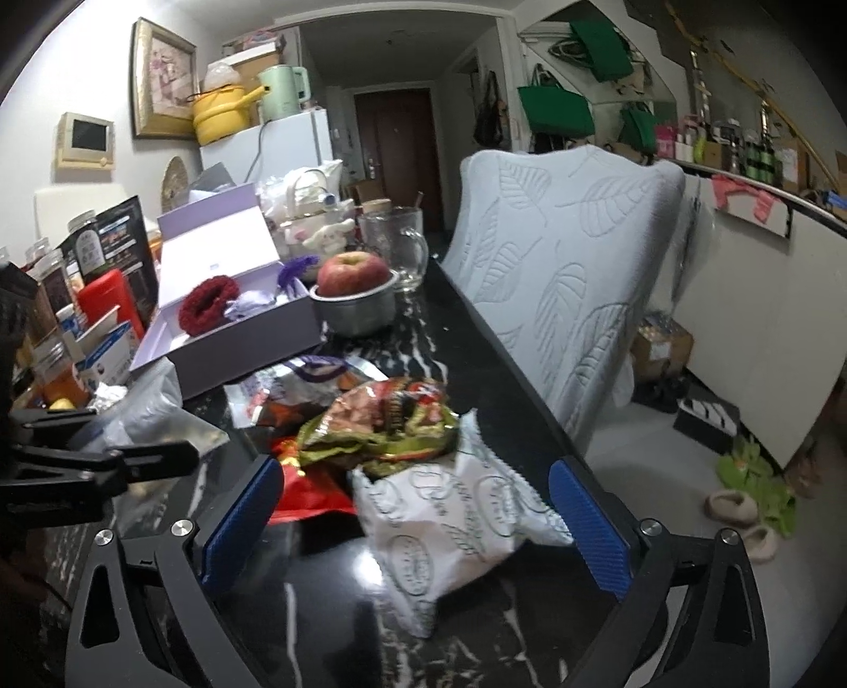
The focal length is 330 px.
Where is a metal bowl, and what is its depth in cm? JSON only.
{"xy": [363, 314], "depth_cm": 32.2}
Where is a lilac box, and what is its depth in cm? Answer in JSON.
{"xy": [218, 235], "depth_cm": 51.0}
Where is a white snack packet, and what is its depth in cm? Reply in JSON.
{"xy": [442, 522], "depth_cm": 11.5}
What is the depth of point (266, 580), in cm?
13.9
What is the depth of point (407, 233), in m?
0.39
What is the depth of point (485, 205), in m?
0.53
